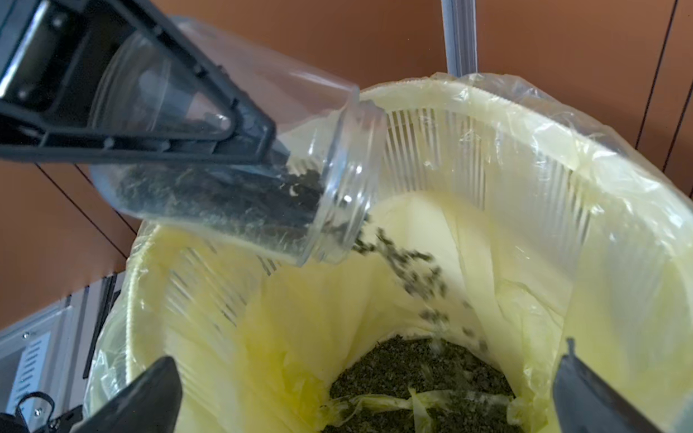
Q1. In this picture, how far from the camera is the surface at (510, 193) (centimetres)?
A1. 26.7 centimetres from the camera.

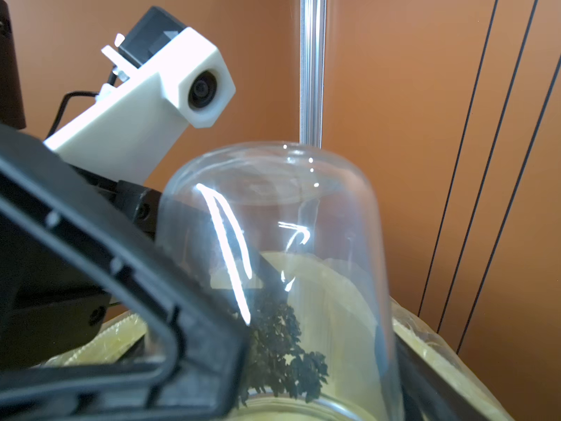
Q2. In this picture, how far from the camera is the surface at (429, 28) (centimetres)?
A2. 36.7 centimetres from the camera.

